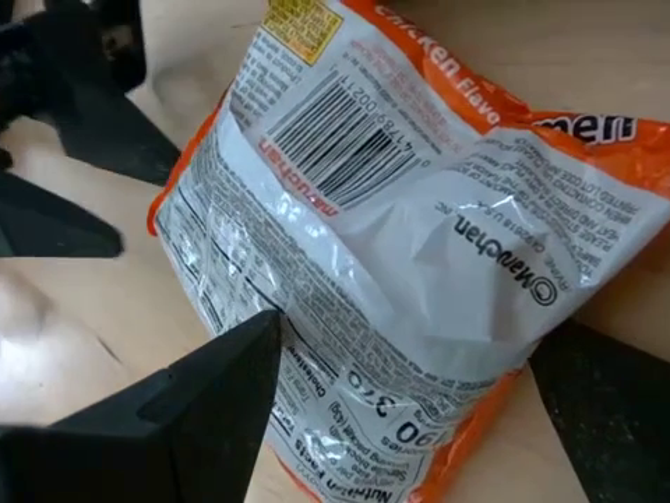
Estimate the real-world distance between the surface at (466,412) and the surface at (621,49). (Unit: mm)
85 mm
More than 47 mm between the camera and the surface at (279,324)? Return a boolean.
true
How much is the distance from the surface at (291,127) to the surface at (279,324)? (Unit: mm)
45 mm
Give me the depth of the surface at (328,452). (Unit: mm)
101 mm
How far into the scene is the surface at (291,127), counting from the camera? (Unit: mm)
107 mm
